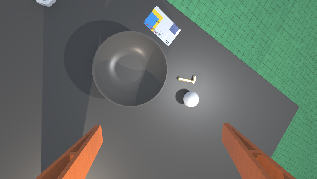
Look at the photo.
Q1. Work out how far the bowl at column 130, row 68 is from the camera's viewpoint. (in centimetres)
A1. 42.3 cm.

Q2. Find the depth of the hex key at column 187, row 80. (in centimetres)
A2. It's 47.3 cm away.

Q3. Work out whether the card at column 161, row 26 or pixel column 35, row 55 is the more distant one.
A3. The card at column 161, row 26 sits farther back.

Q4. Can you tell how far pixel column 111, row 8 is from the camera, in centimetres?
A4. 39.0 cm.

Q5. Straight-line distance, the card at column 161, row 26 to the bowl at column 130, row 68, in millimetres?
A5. It's about 134 mm.

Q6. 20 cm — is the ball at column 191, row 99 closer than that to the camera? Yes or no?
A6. no

